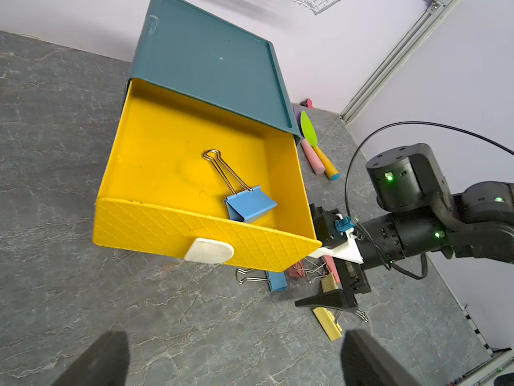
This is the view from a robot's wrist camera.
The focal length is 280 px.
Operator: What is the projected distance from the fingertips to the yellow drawer at (x=163, y=192) along the approach direction?
[A] 508 mm
[B] 354 mm
[C] 247 mm
[D] 173 mm
Robot: [D]
Operator: Which way should the end effector shift to line up with the yellow drawer at (x=163, y=192), left or right?
[A] left
[B] right
Robot: [A]
